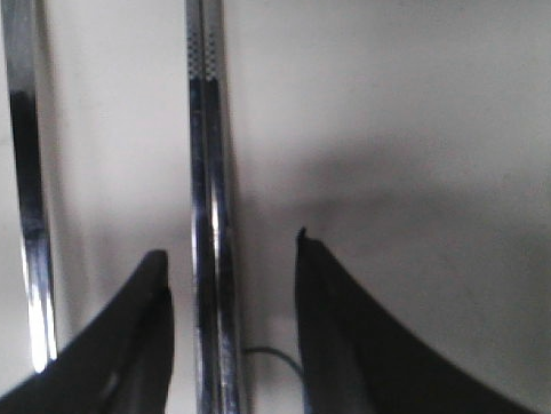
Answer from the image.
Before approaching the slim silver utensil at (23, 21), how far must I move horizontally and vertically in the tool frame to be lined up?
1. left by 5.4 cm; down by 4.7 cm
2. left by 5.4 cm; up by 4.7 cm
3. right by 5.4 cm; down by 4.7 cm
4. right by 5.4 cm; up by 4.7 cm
2

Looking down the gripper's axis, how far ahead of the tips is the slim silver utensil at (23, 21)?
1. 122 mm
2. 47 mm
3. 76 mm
2

